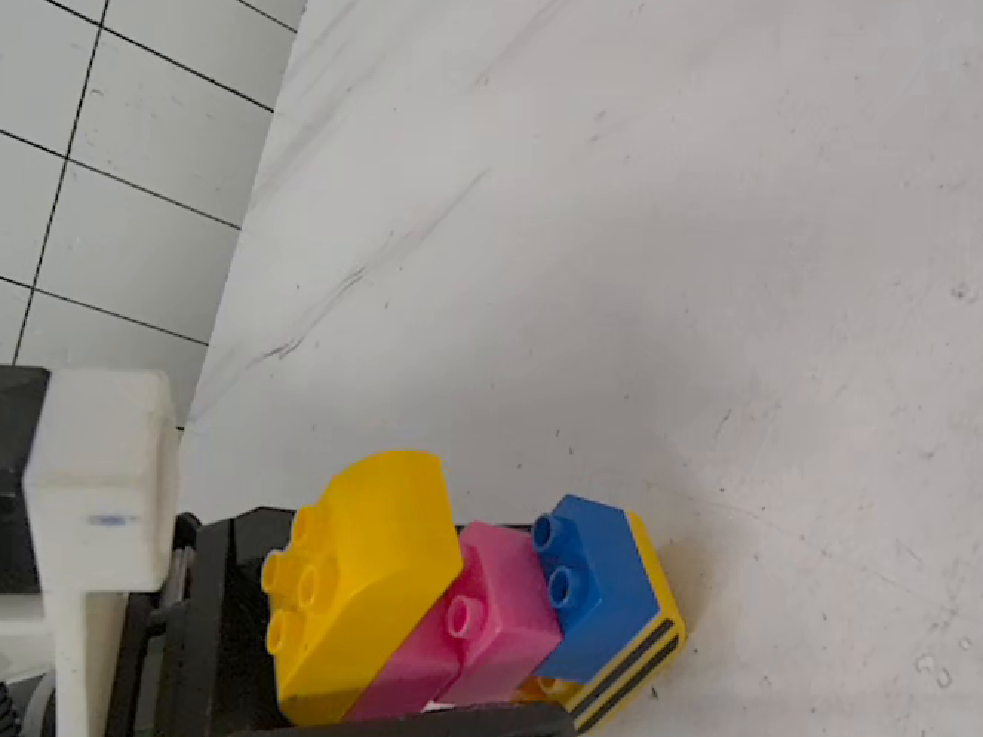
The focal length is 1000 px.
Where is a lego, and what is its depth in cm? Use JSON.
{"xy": [368, 562], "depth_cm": 21.8}
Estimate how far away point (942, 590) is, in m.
0.210
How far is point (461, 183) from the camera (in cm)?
41.7
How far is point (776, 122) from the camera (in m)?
0.278
